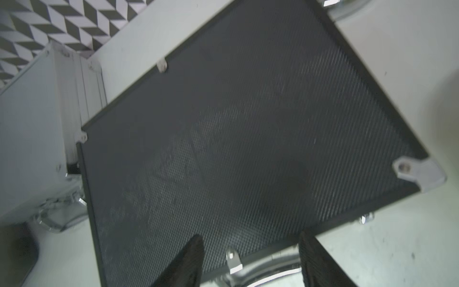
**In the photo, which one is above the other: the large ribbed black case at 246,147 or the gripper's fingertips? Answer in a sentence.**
In the photo, the large ribbed black case at 246,147 is above the gripper's fingertips.

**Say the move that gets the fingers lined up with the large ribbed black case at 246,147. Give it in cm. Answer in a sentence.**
Aiming the tool tip at the large ribbed black case at 246,147 without moving forward requires 1.1cm right and 2.6cm up.

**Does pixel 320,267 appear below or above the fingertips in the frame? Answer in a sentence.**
Pixel 320,267 appears below the fingertips in the frame.

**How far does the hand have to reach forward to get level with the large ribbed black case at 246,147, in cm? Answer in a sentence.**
For the fingertips to be even with the large ribbed black case at 246,147, the arm must advance 5.9cm.

